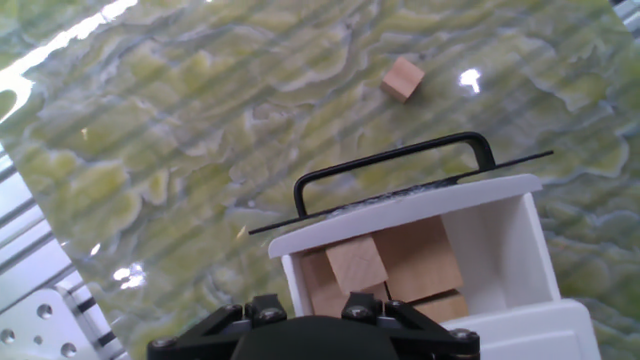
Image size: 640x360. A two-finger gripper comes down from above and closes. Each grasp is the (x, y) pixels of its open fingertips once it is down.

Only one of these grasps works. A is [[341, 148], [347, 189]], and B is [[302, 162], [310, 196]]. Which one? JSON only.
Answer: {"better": "A", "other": "finger_hits_object"}

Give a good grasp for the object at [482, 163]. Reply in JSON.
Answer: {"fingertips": [[374, 143], [383, 176]]}

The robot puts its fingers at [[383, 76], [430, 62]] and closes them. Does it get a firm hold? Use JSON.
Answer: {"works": false, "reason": "finger_hits_object"}

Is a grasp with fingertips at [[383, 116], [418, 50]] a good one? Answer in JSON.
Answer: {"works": true}

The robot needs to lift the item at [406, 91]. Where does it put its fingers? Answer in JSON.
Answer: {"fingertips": [[379, 68], [421, 98]]}

